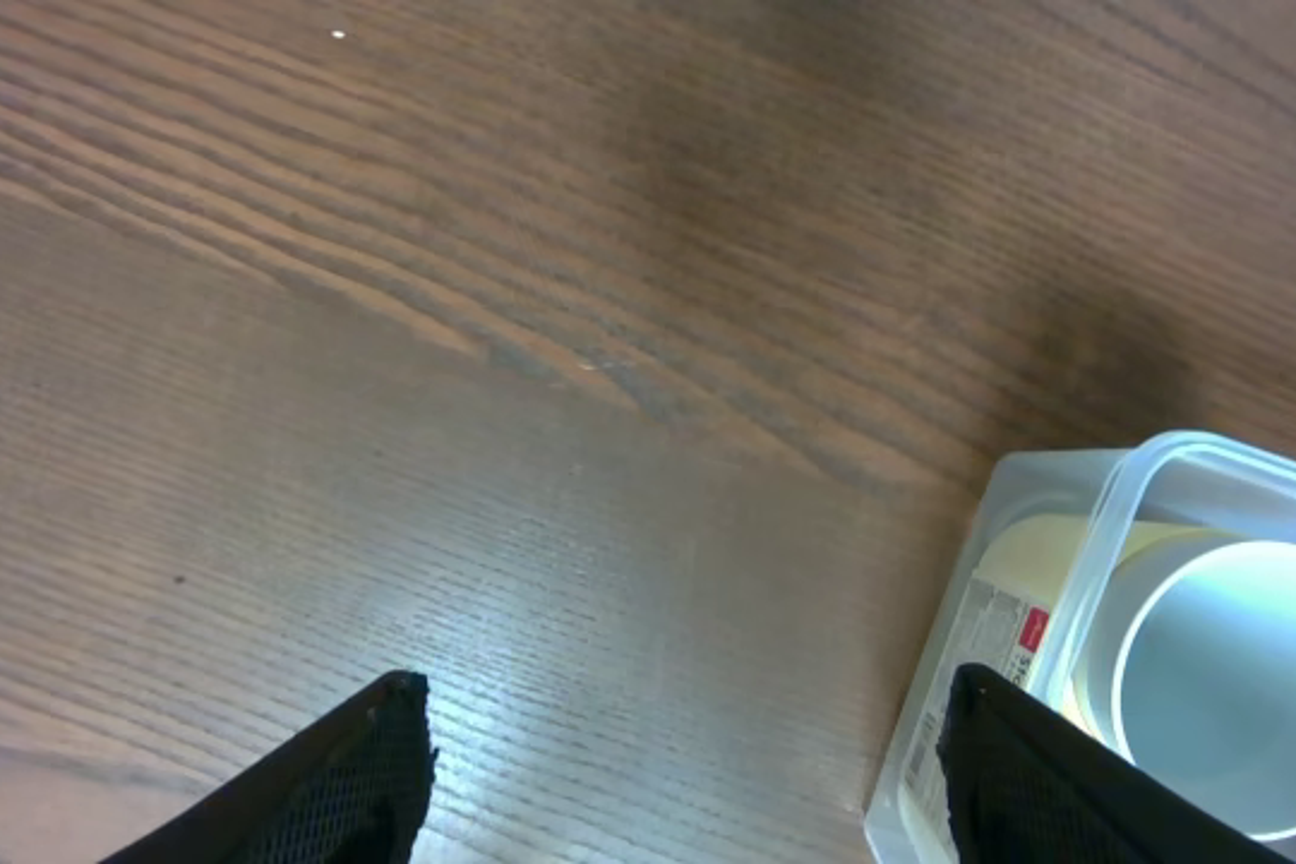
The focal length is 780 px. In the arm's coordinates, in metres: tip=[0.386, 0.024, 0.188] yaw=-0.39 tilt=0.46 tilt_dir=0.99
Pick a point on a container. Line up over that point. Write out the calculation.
Container: at (1078, 505)
Where the gripper would land: (617, 518)
Gap right in the picture ≈ 0.132 m
Gap up in the picture ≈ 0.013 m
Picture right, in the arm's axes = (cos(yaw), sin(yaw)) = (cos(-0.39), sin(-0.39)) = (0.925, -0.380)
Picture up, in the arm's axes = (-sin(yaw), cos(yaw)) = (0.380, 0.925)
Move = gap right × picture right + gap up × picture up = 0.132 × (0.925, -0.380) + 0.013 × (0.380, 0.925) = (0.127, -0.038) m
Target = tip + move = (0.386, 0.024) + (0.127, -0.038) = (0.513, -0.014) m
Length of the move = √(0.127² + (-0.038)²) = 0.133 m
Already lined up (within 0.02 m)? 0.133 ≥ 0.02, so no
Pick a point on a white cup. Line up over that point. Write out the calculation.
White cup: at (1237, 663)
Where the gripper would land: (617, 518)
Gap right in the picture ≈ 0.186 m
Gap up in the picture ≈ -0.035 m
Picture right, in the arm's axes = (cos(yaw), sin(yaw)) = (cos(-0.39), sin(-0.39)) = (0.925, -0.380)
Picture up, in the arm's axes = (-sin(yaw), cos(yaw)) = (0.380, 0.925)
Move = gap right × picture right + gap up × picture up = 0.186 × (0.925, -0.380) + (-0.035) × (0.380, 0.925) = (0.159, -0.103) m
Target = tip + move = (0.386, 0.024) + (0.159, -0.103) = (0.545, -0.079) m
Length of the move = √(0.159² + (-0.103)²) = 0.189 m
Already lined up (within 0.02 m)? 0.189 ≥ 0.02, so no
